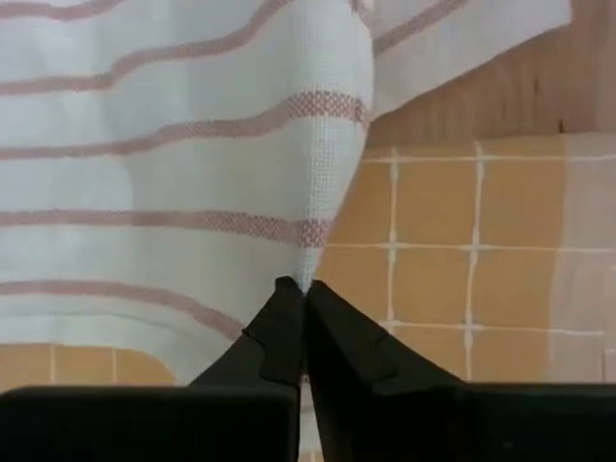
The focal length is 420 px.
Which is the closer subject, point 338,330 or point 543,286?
point 338,330

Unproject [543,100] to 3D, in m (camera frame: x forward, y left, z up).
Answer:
(0.177, -0.095, 0.053)

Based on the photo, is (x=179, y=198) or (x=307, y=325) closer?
(x=307, y=325)

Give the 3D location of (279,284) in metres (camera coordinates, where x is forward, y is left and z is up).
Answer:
(0.102, 0.007, -0.013)

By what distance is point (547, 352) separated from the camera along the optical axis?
174 millimetres

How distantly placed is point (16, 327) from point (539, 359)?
226mm

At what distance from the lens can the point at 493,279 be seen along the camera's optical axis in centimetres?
17.5

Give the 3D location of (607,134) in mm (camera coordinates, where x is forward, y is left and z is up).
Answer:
(177, -120, 39)

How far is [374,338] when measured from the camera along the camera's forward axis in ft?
0.244

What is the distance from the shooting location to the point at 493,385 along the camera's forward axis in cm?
3.9

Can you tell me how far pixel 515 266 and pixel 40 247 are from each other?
0.202 metres

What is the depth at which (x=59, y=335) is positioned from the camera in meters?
0.180

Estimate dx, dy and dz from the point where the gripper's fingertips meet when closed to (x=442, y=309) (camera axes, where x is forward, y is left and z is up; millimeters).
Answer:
(68, -54, -14)

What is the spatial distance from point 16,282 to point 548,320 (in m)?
0.228

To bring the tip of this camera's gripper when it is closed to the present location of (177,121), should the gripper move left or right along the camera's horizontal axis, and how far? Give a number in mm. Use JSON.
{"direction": "left", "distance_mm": 52}

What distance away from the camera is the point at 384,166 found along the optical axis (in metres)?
0.181

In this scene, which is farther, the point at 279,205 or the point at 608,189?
the point at 608,189

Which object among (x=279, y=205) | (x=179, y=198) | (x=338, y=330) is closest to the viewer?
(x=338, y=330)

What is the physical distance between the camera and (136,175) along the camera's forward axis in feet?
0.556

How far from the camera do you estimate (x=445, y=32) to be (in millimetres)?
170

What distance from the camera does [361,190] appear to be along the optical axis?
18.0 centimetres

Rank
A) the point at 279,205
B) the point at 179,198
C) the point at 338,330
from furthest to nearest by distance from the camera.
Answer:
1. the point at 179,198
2. the point at 279,205
3. the point at 338,330

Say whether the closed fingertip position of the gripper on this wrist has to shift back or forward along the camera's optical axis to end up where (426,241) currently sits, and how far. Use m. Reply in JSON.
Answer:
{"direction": "forward", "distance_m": 0.065}

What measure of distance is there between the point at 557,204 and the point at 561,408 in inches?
6.26

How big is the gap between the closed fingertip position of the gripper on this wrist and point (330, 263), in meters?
0.068

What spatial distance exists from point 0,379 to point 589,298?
0.266m

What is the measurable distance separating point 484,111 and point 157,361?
0.176 meters
